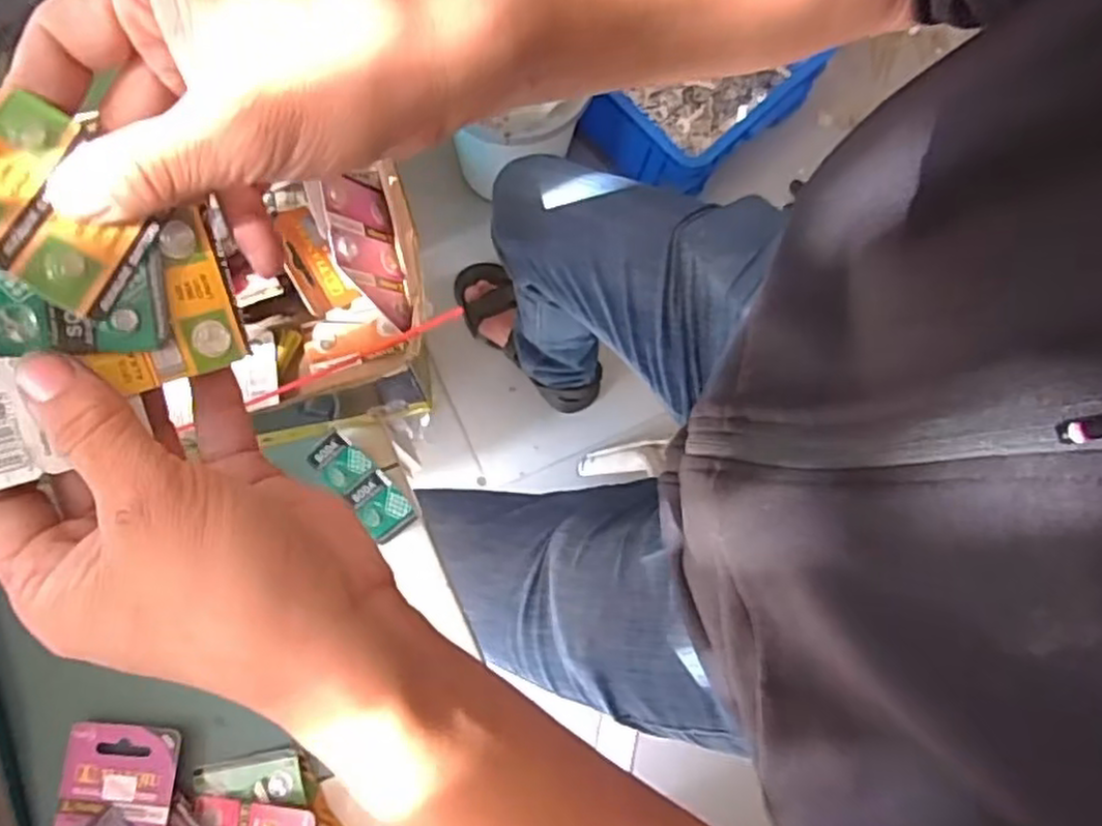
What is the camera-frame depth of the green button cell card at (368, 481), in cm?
35.1
